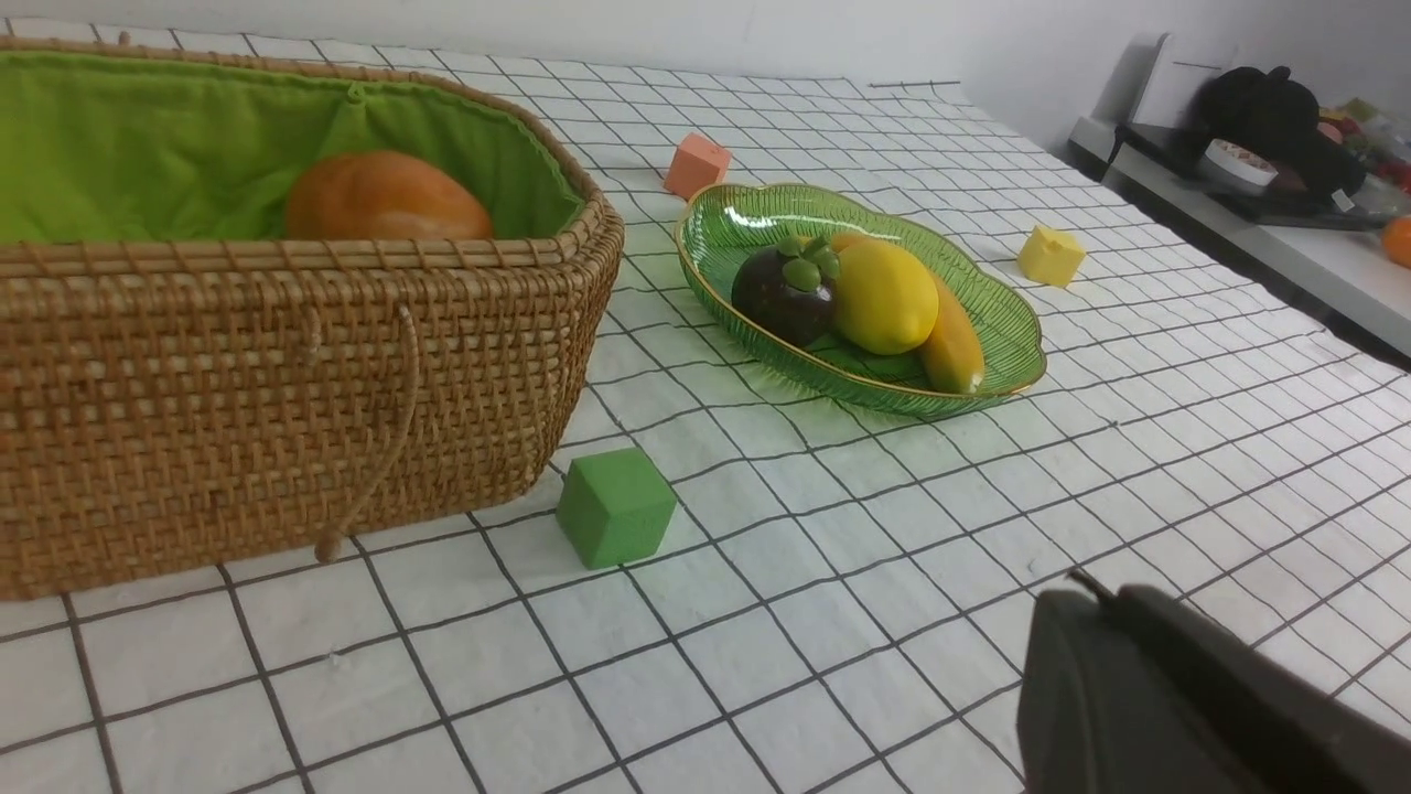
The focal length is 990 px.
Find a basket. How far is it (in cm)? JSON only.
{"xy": [222, 376], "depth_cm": 32.1}
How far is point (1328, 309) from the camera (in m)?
1.291
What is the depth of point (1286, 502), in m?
0.676
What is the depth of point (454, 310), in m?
0.354
